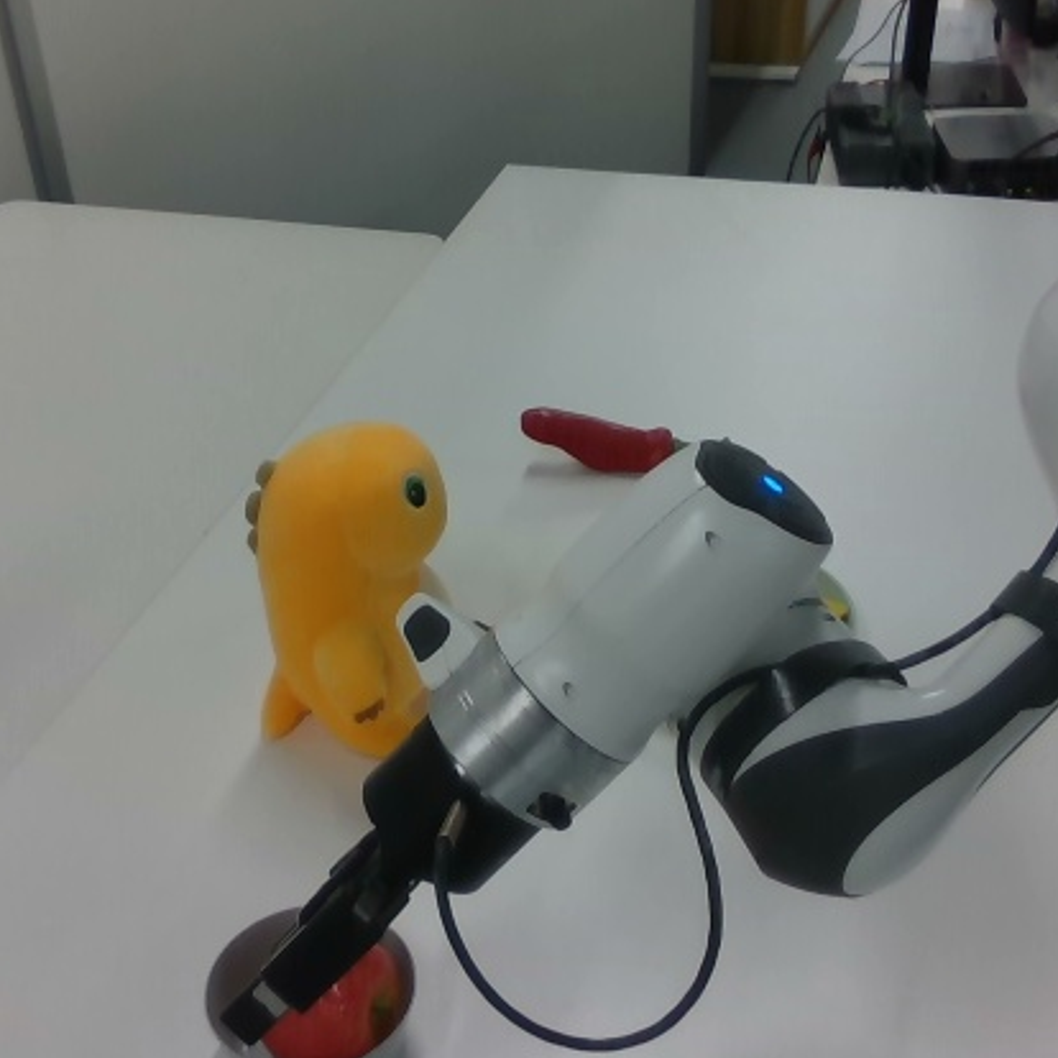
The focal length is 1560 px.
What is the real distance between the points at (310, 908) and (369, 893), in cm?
3.4
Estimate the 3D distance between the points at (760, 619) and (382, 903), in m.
0.208
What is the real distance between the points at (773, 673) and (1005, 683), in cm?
9.6
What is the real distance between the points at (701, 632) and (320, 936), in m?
0.209
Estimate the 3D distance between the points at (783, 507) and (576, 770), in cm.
14.1
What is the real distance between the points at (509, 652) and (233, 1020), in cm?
21.4
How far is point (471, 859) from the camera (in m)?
0.690
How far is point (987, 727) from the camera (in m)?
0.660
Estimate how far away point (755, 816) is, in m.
0.682
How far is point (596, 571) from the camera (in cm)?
65.1
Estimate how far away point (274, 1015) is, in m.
0.715
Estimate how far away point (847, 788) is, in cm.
64.8
